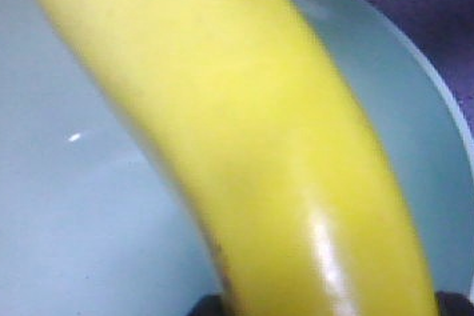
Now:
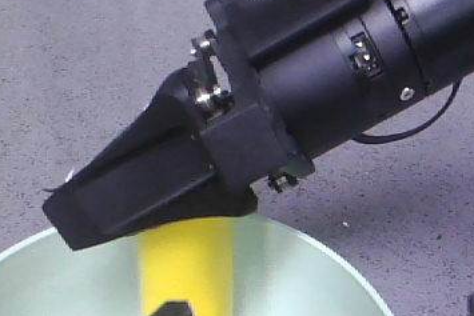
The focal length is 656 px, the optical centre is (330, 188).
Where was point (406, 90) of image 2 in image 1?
moved
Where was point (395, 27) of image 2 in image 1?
moved
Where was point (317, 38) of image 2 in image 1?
moved
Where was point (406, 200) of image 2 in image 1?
out of view
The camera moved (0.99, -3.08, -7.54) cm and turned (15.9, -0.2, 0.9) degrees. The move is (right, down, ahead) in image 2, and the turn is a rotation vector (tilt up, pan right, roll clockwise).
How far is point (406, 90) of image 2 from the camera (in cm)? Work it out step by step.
In image 1: it moved, so can't triangulate
Estimated depth ≈ 23.4 cm
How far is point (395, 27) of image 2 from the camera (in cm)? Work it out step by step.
In image 1: it moved, so can't triangulate
Estimated depth ≈ 22.3 cm
